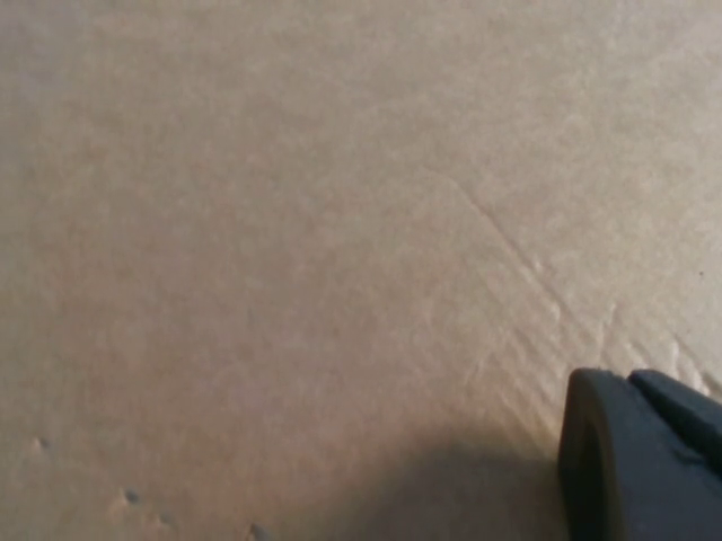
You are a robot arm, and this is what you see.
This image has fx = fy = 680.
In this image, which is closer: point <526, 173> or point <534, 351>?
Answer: point <534, 351>
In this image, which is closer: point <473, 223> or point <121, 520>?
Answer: point <121, 520>
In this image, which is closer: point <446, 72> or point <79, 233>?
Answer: point <79, 233>
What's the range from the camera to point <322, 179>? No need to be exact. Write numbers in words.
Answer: fourteen centimetres
